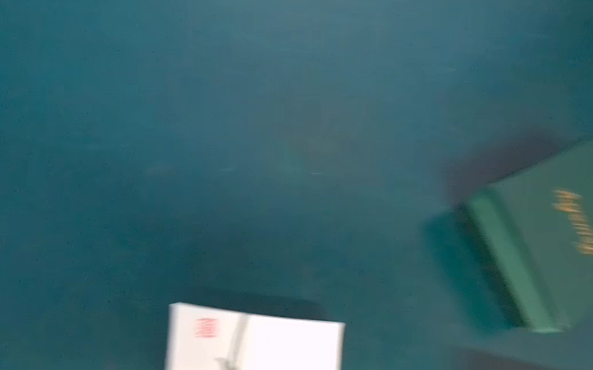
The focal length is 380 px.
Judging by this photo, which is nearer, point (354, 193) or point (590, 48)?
point (354, 193)

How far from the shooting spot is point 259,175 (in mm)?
238

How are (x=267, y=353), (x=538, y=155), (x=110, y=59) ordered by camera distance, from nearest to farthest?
(x=267, y=353)
(x=110, y=59)
(x=538, y=155)

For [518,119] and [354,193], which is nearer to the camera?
[354,193]

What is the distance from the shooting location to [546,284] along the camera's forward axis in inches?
8.54

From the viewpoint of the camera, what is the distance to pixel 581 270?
0.739 ft

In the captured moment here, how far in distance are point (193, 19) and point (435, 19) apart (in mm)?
171

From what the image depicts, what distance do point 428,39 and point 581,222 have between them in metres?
0.151

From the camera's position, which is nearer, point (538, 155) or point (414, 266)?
point (414, 266)

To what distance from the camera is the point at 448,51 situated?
0.304 m

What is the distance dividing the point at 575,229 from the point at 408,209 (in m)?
0.090

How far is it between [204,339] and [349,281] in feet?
0.307

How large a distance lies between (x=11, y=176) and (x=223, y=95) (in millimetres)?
130

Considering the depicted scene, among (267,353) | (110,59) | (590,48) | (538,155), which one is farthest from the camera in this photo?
(590,48)

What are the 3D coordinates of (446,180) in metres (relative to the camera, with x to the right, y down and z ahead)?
(0.097, 0.001, 0.267)

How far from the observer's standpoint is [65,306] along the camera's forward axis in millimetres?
187

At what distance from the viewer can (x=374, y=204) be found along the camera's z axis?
9.81 inches

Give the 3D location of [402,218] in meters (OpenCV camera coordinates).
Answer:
(0.066, 0.022, 0.250)

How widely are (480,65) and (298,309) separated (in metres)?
0.212

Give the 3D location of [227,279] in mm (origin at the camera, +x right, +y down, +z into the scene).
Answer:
(-40, 52, 212)

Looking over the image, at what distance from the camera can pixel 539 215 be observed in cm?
23.1

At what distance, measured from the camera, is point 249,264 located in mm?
218

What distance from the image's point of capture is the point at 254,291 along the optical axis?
21.3 cm
